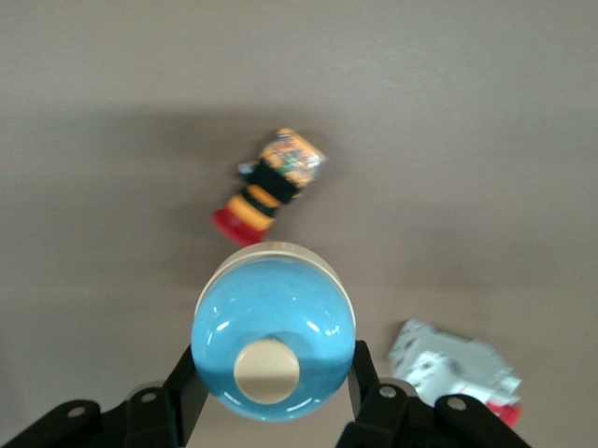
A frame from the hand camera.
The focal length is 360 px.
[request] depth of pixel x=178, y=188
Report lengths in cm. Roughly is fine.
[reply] 25 centimetres.
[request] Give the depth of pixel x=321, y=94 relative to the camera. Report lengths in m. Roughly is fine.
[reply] 0.23 metres.
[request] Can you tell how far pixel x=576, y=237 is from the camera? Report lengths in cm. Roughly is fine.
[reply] 26 centimetres.
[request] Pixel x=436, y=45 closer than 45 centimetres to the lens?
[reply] Yes.
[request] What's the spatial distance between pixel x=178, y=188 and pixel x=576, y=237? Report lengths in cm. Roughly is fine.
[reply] 29 centimetres.
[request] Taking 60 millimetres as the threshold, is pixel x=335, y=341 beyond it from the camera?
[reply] Yes.
